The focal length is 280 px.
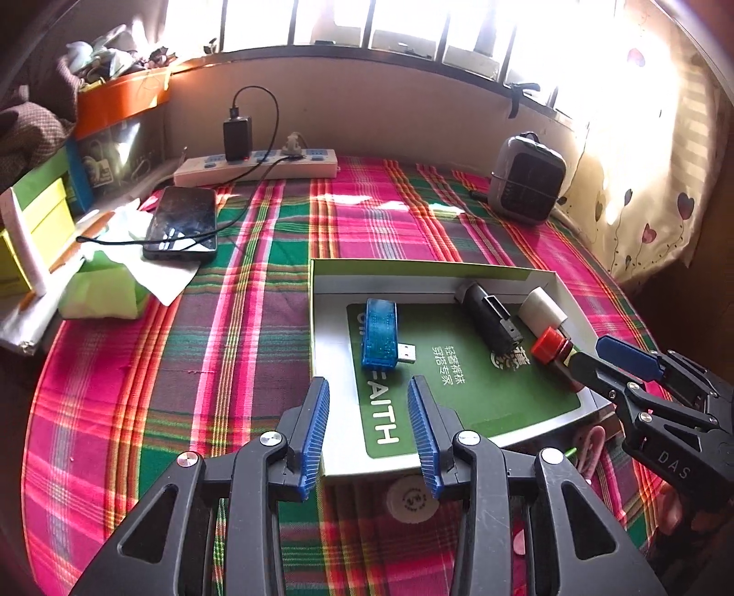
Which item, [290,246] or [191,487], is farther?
[290,246]

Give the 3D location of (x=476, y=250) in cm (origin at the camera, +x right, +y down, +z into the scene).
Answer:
(13.1, -7.3, 31.0)

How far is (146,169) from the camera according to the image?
0.369 m

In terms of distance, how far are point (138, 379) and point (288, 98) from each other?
507 millimetres

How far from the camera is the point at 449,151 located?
0.492m

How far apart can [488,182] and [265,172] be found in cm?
43.3

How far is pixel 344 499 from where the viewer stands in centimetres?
12.9

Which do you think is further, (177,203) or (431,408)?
(177,203)

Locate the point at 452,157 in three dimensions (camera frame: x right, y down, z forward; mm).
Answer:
(178, -320, 502)

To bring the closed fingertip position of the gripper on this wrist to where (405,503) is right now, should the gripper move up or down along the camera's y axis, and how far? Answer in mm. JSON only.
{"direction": "down", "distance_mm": 60}

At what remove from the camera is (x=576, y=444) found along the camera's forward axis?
0.146 metres

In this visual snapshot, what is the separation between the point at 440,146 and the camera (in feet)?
1.591

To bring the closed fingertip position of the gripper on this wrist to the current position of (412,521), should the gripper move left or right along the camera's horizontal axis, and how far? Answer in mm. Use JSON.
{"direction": "right", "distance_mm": 23}

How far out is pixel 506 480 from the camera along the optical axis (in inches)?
2.23

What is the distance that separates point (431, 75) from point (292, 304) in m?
0.499

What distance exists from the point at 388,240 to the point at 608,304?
333 millimetres

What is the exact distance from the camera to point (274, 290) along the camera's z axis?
0.220 metres

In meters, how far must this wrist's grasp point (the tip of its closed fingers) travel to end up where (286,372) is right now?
0.069

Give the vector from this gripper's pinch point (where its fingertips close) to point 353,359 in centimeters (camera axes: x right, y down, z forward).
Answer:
(-0.8, -0.3, 5.7)

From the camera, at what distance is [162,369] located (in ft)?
0.520

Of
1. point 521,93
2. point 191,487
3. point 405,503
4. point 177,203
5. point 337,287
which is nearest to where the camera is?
point 191,487

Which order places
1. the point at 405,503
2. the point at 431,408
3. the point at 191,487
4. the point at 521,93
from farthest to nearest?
1. the point at 521,93
2. the point at 405,503
3. the point at 431,408
4. the point at 191,487

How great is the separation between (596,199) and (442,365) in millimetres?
640

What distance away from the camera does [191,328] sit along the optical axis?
18.5cm

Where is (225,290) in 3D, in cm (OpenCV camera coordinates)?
(-11.7, -1.7, 21.5)

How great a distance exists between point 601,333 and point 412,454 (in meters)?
0.278
